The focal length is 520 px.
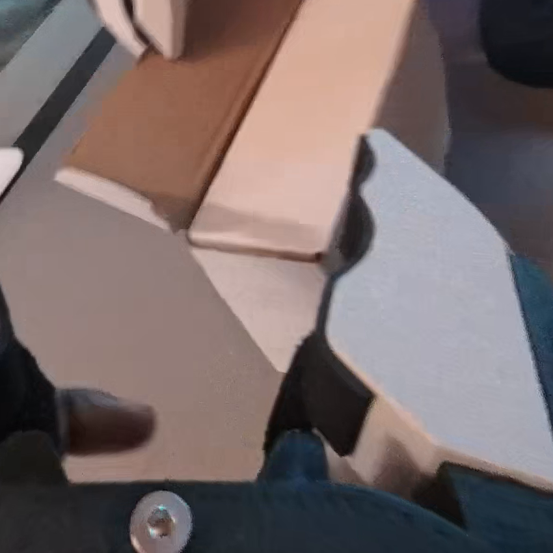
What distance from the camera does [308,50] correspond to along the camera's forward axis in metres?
0.214

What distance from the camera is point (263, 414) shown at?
262 millimetres

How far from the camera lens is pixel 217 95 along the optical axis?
208 mm

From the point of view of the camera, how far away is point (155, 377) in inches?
11.36

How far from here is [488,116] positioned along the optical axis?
1.012ft

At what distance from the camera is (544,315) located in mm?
87

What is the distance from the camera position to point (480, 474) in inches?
2.73

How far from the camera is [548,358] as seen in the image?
3.23 inches

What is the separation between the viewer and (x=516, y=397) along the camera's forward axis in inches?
3.01
